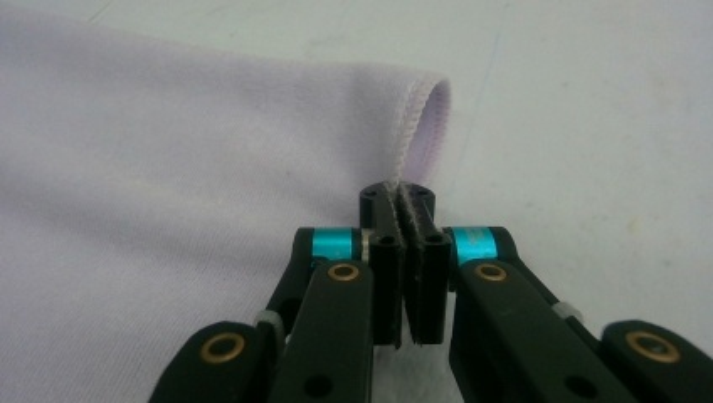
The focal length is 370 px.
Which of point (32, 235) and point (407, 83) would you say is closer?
point (407, 83)

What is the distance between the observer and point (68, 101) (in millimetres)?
163

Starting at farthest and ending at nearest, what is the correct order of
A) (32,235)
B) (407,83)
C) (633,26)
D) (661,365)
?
(633,26), (32,235), (407,83), (661,365)

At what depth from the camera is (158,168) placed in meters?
0.14

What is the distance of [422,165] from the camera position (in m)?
0.12

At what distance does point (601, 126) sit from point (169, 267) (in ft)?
0.51

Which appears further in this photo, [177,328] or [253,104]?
[253,104]

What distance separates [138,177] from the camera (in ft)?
0.45

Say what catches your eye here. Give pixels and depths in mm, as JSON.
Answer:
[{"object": "towel", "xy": [170, 168], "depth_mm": 138}]

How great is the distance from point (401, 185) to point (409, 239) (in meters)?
0.02

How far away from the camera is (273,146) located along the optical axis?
138mm

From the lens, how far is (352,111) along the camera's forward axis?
4.80 inches

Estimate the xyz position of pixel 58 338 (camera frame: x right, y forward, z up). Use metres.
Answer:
(-0.090, 0.109, -0.041)

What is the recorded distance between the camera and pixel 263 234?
0.394ft

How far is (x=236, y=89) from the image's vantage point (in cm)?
15.6

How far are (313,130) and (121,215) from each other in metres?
0.07

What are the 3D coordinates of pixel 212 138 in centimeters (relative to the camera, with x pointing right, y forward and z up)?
(-5.6, 14.3, 2.5)

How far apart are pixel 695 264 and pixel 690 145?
0.147ft
